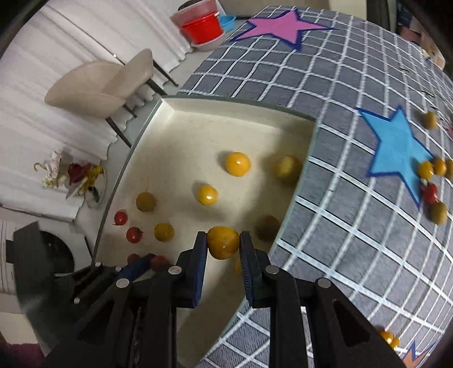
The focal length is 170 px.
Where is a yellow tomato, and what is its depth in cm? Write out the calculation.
Position in the image: (222, 243)
Edges: (223, 226), (223, 259)
Span in pixels = 259 - 226 = 33 px
Real span ≈ 2.3 cm
Distance = focal length * real span / span in pixels = 170 * 2.3 / 33 = 11.8 cm
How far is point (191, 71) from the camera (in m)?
1.15
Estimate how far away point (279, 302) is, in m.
0.05
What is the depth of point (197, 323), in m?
0.15
